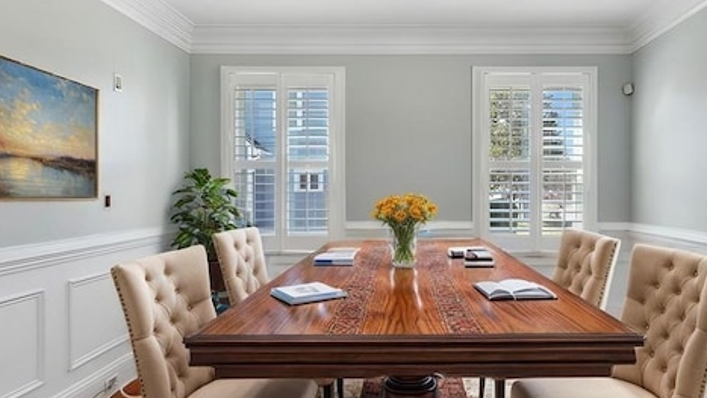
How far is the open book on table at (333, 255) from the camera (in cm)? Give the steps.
Opposite edges: (313, 257), (356, 256)
Real span ≈ 22.1 cm
Span in pixels = sqrt((356 - 313)^2 + (257 - 256)^2) = 43 px
Focal length ≈ 510 px
Depth = focal length * real span / span in pixels = 510 * 22.1 / 43 = 262.1 cm
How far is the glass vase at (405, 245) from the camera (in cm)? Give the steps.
Opposite edges: (403, 227), (405, 268)
Real span ≈ 19.6 cm
Span in pixels = sqrt((405 - 403)^2 + (268 - 227)^2) = 41 px
Depth = focal length * real span / span in pixels = 510 * 19.6 / 41 = 243.8 cm
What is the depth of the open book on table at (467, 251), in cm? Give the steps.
Opposite edges: (447, 252), (489, 252)
Real span ≈ 24.1 cm
Span in pixels = 489 - 447 = 42 px
Depth = focal length * real span / span in pixels = 510 * 24.1 / 42 = 292.6 cm
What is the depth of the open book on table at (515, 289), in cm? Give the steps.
Opposite edges: (475, 289), (549, 289)
Real span ≈ 27.5 cm
Span in pixels = 549 - 475 = 74 px
Depth = focal length * real span / span in pixels = 510 * 27.5 / 74 = 189.5 cm
